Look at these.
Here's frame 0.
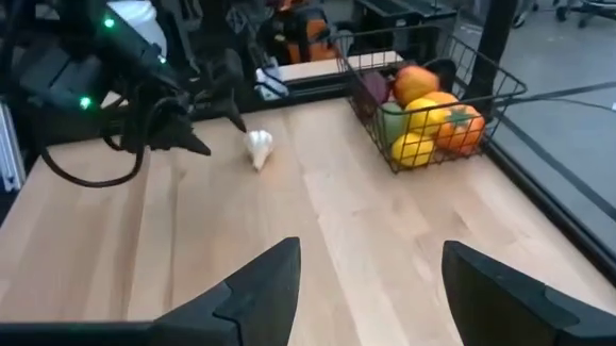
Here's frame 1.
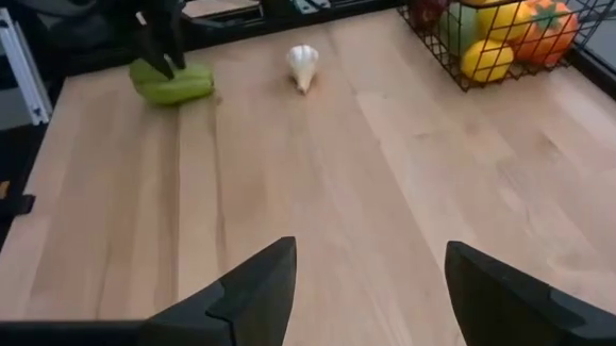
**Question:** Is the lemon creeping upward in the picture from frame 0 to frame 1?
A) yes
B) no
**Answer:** A) yes

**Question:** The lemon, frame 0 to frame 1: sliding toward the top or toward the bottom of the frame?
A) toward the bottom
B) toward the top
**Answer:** B) toward the top

